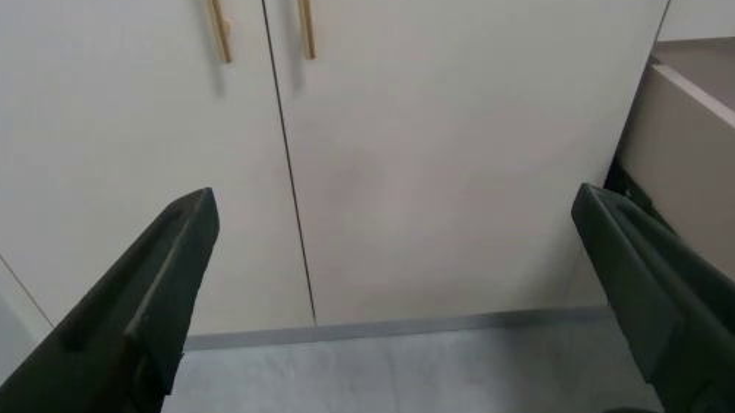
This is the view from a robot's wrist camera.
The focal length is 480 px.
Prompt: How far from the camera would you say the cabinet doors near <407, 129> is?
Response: Depth: 53.0 cm.

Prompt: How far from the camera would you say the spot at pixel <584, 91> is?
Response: Depth: 53.0 cm.

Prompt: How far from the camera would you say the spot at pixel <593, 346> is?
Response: Depth: 82.1 cm.

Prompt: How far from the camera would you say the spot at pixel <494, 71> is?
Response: Depth: 50.0 cm.

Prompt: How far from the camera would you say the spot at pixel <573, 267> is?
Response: Depth: 71.1 cm.

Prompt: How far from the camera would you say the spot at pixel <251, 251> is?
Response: Depth: 61.0 cm.

